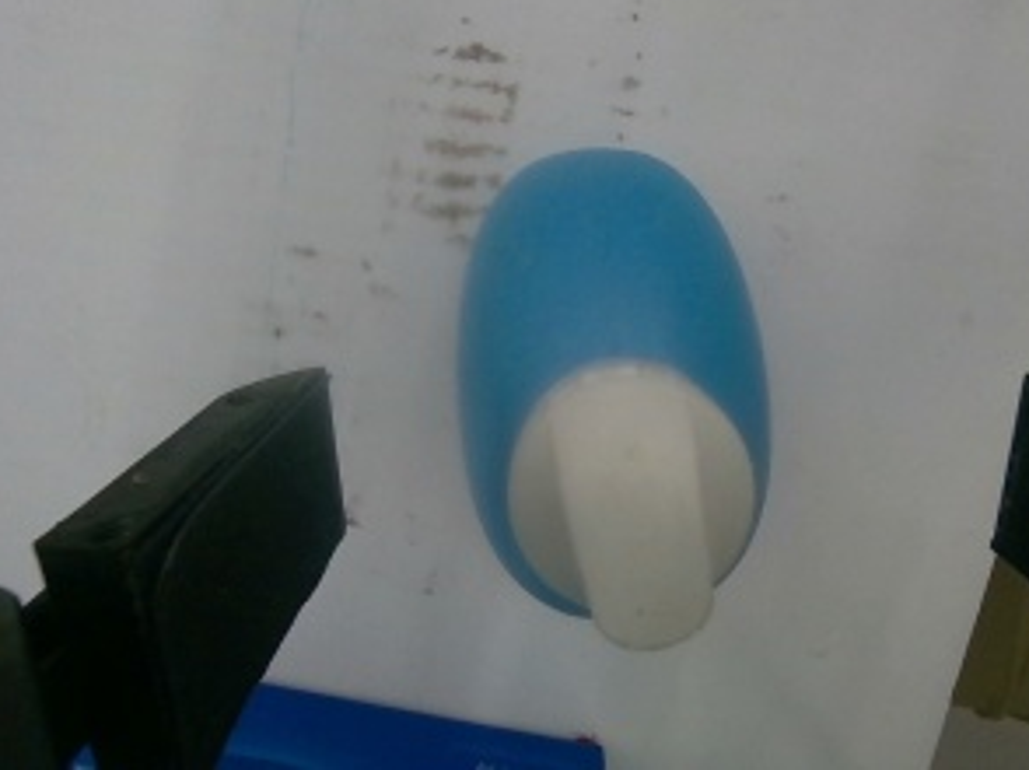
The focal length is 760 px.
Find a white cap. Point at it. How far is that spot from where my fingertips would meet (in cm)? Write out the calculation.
Where the fingertips would meet: pixel (661, 394), depth ≈ 11.2 cm
White cap: pixel (631, 470), depth ≈ 9.4 cm
Ahead = object depth - fingertip depth = 9.4 - 11.2 = -1.8 cm
Right of the fingertips ≈ -0.5 cm
Down from the fingertips ≈ 0.8 cm
Distance = √(ahead² + right² + down²) = √((-1.8)² + (-0.5)² + 0.8²) = 2.0 cm
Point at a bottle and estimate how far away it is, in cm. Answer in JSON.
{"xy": [610, 344], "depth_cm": 11.3}
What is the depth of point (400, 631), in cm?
30.0
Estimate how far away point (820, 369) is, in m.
0.288
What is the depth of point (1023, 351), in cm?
29.0
